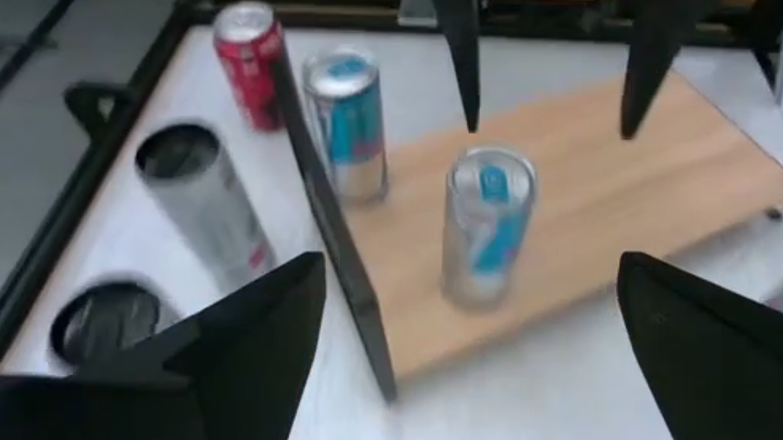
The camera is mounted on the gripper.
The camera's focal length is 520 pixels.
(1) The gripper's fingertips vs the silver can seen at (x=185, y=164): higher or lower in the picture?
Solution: In the picture, the gripper's fingertips appear lower than the silver can seen at (x=185, y=164).
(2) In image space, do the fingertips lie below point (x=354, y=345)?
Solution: No.
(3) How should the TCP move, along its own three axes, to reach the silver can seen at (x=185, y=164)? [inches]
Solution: Move the gripper 6.5 inches left, 1.9 inches down and 8.6 inches forward.
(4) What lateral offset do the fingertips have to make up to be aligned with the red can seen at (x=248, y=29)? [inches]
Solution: Close to 6.7 inches left.
